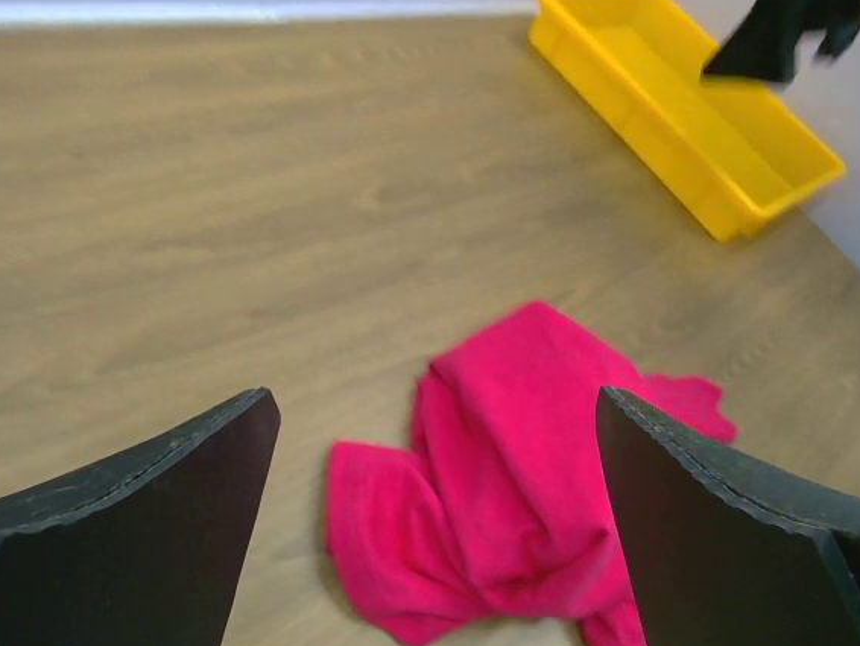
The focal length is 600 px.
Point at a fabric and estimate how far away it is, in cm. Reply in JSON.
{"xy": [473, 523], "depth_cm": 31.3}
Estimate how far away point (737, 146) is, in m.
0.774
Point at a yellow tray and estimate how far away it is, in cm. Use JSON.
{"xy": [722, 143], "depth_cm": 76.5}
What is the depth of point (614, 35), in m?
0.815
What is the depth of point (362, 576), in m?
0.312
